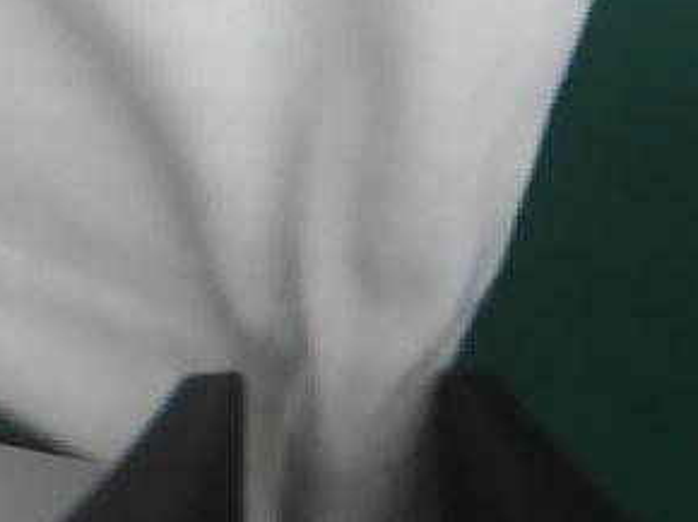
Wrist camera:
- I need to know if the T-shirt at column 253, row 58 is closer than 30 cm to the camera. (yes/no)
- yes
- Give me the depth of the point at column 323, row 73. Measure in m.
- around 0.132 m
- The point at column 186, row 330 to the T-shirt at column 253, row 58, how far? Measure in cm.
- around 3.9 cm
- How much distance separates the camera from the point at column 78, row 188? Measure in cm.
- around 14.6 cm
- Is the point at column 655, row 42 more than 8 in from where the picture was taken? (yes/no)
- no
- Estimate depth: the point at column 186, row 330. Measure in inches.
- around 6.0 in
